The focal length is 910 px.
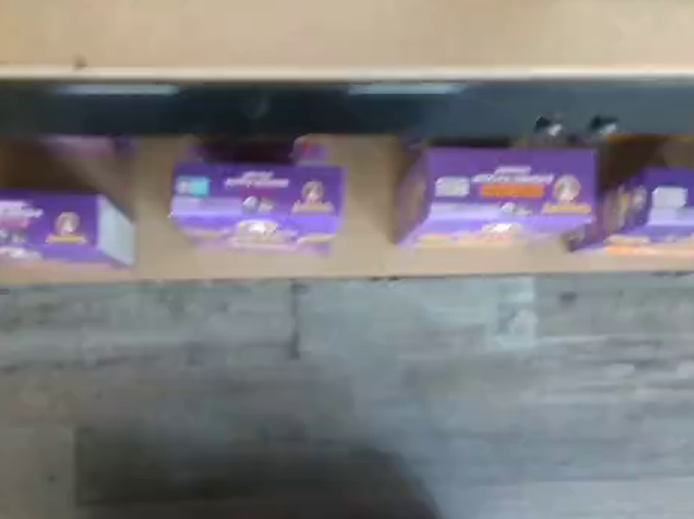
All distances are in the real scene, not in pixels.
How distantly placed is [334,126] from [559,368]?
0.736m

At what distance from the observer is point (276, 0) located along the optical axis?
291 millimetres

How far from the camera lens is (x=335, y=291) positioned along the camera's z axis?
3.320 feet

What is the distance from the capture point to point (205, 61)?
287 mm

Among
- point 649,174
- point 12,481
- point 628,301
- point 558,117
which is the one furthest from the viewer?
point 628,301

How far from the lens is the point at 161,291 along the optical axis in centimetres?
100.0

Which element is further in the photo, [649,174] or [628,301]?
[628,301]

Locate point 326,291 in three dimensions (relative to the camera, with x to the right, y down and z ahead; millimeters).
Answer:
(-23, 35, 1011)

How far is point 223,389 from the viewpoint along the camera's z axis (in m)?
0.993

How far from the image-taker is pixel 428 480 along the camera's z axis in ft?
3.270

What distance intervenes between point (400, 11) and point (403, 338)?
2.424ft

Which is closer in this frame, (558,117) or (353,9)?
(353,9)

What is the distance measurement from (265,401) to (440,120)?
0.697 meters

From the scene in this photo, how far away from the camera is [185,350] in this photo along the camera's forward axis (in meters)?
0.994

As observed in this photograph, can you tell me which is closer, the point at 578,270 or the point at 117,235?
the point at 117,235

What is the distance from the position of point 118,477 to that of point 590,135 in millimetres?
760

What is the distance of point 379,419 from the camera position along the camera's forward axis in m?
1.000

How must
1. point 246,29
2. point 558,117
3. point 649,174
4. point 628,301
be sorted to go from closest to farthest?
point 246,29 → point 558,117 → point 649,174 → point 628,301

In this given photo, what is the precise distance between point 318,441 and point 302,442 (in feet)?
0.060

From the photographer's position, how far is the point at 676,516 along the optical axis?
1010mm

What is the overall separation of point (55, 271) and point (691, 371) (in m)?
0.693

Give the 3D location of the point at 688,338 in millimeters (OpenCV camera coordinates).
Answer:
(379, 88, 1032)

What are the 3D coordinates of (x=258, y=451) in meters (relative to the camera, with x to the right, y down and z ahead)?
(-0.097, 0.210, 0.988)
